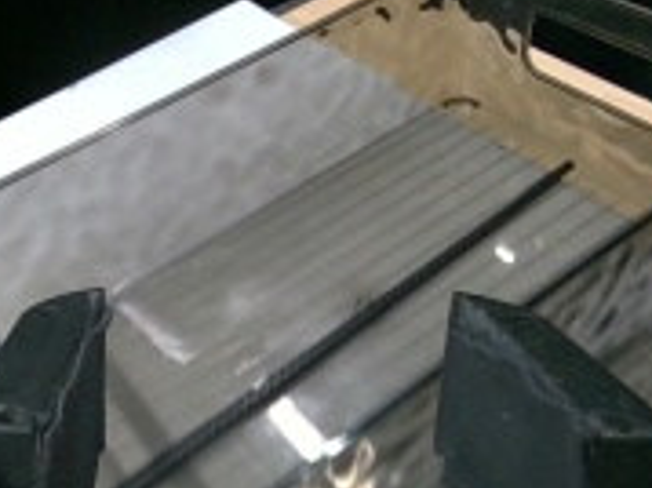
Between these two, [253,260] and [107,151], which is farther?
[253,260]

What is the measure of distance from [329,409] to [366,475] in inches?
3.49

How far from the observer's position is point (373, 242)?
338 mm

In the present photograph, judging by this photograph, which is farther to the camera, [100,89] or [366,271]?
[100,89]

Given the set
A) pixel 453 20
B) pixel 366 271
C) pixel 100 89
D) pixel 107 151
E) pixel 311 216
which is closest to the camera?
pixel 107 151

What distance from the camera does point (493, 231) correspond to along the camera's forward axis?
0.339 meters

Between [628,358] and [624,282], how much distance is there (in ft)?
0.145

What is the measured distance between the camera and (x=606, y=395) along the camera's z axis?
0.080 meters

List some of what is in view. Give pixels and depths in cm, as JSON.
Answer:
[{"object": "black chopstick", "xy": [355, 325], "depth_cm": 30.5}]

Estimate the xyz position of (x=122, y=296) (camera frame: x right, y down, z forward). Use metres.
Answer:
(-0.086, 0.022, 0.325)

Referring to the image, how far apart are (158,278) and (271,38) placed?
0.623ft

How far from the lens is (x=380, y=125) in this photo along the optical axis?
0.385 meters

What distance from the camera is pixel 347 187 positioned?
0.364 metres

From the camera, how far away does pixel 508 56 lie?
0.375 metres

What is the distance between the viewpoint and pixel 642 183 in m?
0.343

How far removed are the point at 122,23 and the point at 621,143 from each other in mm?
889

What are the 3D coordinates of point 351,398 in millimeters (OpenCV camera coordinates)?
(8, 55, 284)

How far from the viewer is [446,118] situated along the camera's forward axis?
1.296ft
